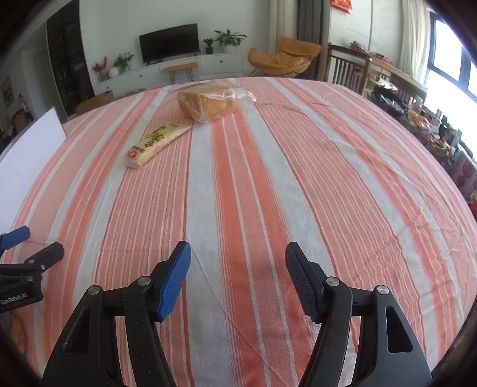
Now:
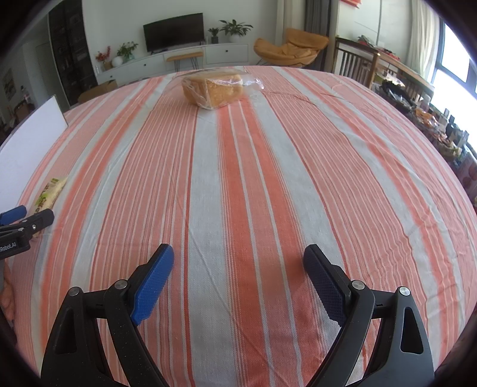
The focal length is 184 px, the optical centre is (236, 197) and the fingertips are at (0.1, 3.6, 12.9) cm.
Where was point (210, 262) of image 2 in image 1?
[206, 266]
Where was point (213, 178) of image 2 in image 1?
[208, 189]
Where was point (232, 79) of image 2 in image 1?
[225, 92]
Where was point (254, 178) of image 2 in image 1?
[246, 188]
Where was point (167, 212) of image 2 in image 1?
[166, 220]
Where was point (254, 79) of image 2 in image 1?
[246, 92]
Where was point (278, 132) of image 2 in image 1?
[269, 143]
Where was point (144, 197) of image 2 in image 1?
[143, 207]
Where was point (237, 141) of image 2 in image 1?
[230, 153]
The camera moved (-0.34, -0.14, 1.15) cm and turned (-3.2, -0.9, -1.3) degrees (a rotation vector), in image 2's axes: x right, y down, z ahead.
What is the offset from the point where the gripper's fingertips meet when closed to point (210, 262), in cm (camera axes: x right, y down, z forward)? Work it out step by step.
Match in image 1: (206, 266)
Lens distortion: small
With the camera's turn undone = (206, 266) rotated by (3.2, 0.9, 1.3) degrees = (208, 254)
Disparity in y = 254 - 262 = -8 px, too small to triangulate
Depth ≈ 11.4 cm
Right of the camera ≈ -1.7 cm
Down from the camera ≈ 4.3 cm
From the fingertips = (right, down, depth) - fingertips = (-1.7, 4.3, 11.4) - (0.1, 3.6, 12.9) = (-1.8, 0.7, -1.5) cm
Is that point where the fingertips would close? yes
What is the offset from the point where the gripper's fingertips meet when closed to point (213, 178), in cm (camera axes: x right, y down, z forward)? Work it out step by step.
Match in image 1: (208, 189)
Lens distortion: small
With the camera's turn undone = (208, 189) rotated by (3.2, 0.9, 1.3) degrees = (211, 178)
Disparity in x = 211 - 213 = -2 px, too small to triangulate
Depth ≈ 15.9 cm
Right of the camera = (x - centre x) · depth / focal length = (213 - 236) · 15.9 / 184 = -2.0 cm
Down from the camera = (y - centre y) · depth / focal length = (178 - 197) · 15.9 / 184 = -1.6 cm
From the fingertips = (right, down, depth) - fingertips = (-2.0, -1.6, 15.9) - (0.1, 3.6, 12.9) = (-2.1, -5.2, 3.0) cm
Is that point where the fingertips would close? no
